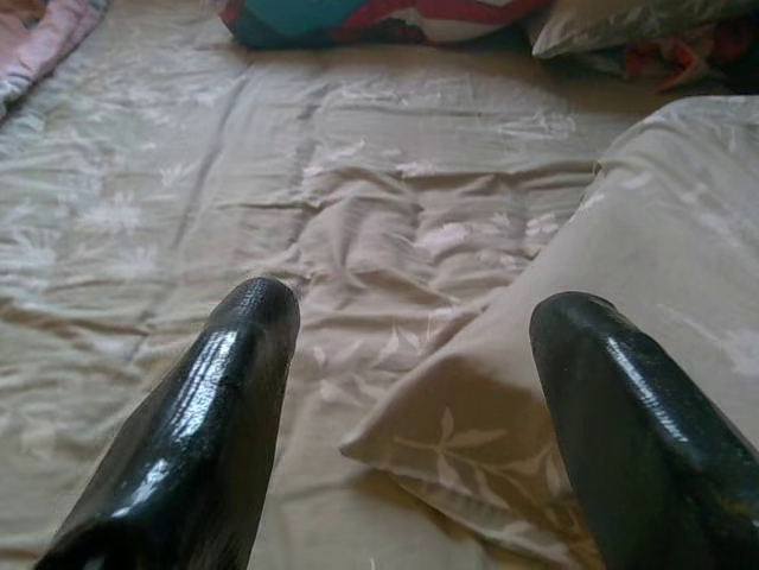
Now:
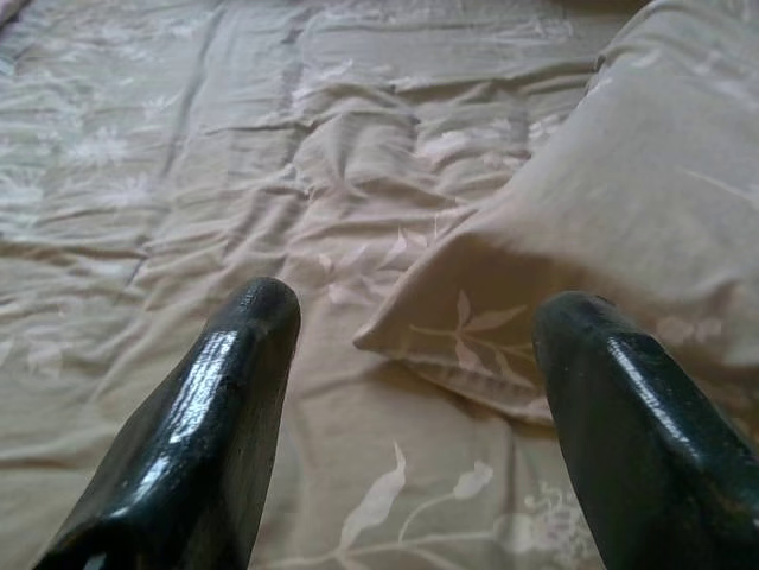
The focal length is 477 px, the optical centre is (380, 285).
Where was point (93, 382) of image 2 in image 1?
[81, 468]
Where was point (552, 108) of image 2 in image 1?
[550, 206]
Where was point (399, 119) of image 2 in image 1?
[402, 207]
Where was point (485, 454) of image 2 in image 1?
out of view
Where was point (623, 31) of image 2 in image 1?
[619, 140]
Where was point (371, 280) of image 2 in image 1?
[362, 380]
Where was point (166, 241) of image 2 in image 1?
[169, 320]
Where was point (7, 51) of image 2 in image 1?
[39, 107]
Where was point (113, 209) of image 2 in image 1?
[121, 281]
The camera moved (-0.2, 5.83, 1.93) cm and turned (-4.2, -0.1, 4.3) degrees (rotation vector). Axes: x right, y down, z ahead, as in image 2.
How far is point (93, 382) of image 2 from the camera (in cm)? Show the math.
Same point in image 1: (81, 468)
Lens distortion: small
Corrected for the turn = (81, 468) rotated by (4.2, 0.1, -4.3) degrees = (103, 450)
Shift in y = 450 − 382 = 68 px
Pixels from centre = 450 − 285 = 165 px
Depth = (focal length × move down − pixels from centre × move ahead) / shift = (477 × 5.83 − 165 × 1.93) / 68 = (2780.91 − 318.45) / 68 = 2462.46 / 68 = 36.2 cm
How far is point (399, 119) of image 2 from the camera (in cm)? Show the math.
Same point in image 1: (402, 207)
Lens distortion: small
Corrected for the turn = (402, 207) rotated by (4.2, 0.1, -4.3) degrees = (396, 169)
Shift in y = 169 − 119 = 50 px
Pixels from centre = 169 − 285 = -116 px
Depth = (focal length × move down − pixels from centre × move ahead) / shift = (477 × 5.83 − (-116) × 1.93) / 50 = (2780.91 − (-223.88)) / 50 = 3004.79 / 50 = 60.1 cm
